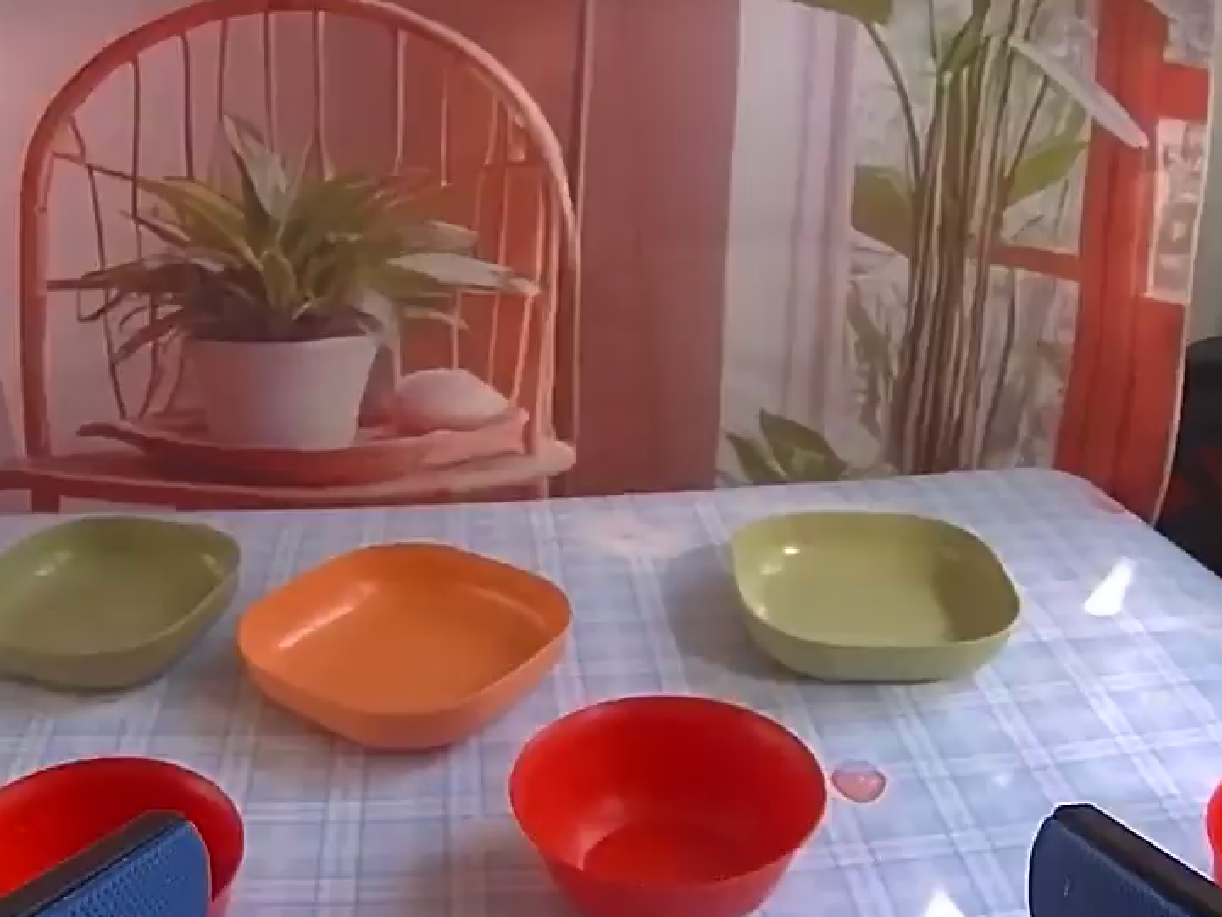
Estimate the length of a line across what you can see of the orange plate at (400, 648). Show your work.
True size ≈ 15.9 cm
Edge pixels: (239, 647), (560, 647)
Size in pixels = 560 - 239 = 321 px
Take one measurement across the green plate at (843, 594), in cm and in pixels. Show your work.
True size ≈ 15.1 cm
Edge pixels: (738, 595), (1017, 595)
Size in pixels = 1017 - 738 = 279 px
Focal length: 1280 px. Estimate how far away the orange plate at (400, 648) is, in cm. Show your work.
Distance = focal length * true size / size in pixels = 1280 * 15.9 / 321 = 63.4 cm
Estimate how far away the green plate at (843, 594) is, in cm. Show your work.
Distance = focal length * true size / size in pixels = 1280 * 15.1 / 279 = 69.3 cm
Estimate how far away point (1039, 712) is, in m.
0.60
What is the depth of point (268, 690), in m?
0.58
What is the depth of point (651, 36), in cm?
85.0
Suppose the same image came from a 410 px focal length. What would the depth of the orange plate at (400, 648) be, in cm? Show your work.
Distance = focal length * true size / size in pixels = 410 * 15.9 / 321 = 20.3 cm
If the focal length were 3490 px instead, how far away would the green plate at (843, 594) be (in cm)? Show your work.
Distance = focal length * true size / size in pixels = 3490 * 15.1 / 279 = 188.9 cm
